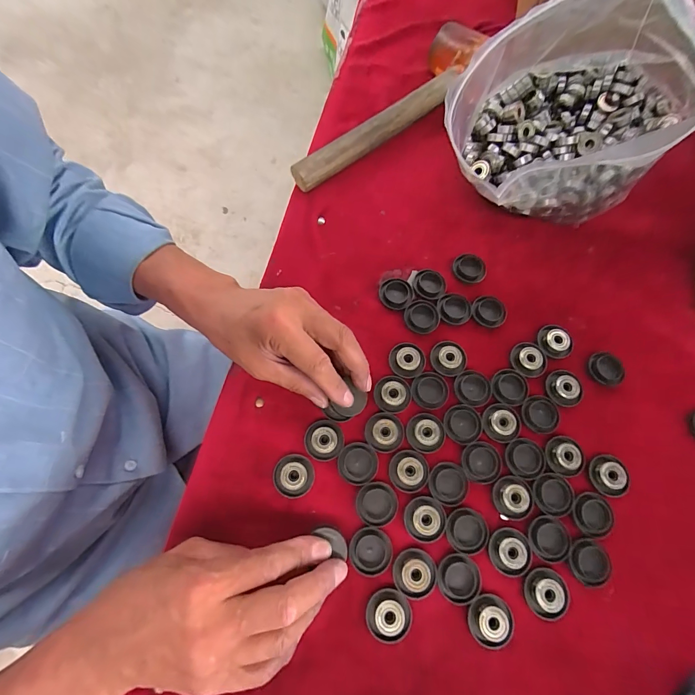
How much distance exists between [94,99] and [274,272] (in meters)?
1.715

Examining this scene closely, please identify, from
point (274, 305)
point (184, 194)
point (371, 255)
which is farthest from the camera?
point (184, 194)

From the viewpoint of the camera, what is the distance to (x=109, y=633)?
0.220 m

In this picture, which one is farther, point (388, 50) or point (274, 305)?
point (388, 50)

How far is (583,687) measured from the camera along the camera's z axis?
10.33 inches

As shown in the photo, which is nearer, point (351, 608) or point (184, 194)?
point (351, 608)

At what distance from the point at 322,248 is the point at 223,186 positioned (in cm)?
114.8

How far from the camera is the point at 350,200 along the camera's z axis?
0.389 m

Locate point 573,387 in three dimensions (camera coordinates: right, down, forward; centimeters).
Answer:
(20.1, 3.6, 32.2)

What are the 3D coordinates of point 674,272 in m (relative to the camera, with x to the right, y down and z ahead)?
(0.342, -0.079, 0.378)

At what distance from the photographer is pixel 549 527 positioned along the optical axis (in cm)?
28.9

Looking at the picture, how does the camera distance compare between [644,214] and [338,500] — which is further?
[644,214]

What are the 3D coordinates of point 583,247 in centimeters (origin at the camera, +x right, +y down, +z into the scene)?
(24.8, -10.5, 38.0)

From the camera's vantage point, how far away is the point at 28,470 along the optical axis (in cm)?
26.0

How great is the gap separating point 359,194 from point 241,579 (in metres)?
0.360

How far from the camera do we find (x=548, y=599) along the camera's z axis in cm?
27.0

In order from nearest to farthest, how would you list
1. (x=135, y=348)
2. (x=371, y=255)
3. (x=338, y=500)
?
(x=338, y=500)
(x=371, y=255)
(x=135, y=348)

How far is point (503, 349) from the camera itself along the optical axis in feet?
1.111

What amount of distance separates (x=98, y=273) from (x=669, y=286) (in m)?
0.555

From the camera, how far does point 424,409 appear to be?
31.9 cm

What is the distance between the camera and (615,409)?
0.329 metres

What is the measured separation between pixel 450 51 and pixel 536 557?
521 millimetres

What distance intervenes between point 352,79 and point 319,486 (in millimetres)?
475
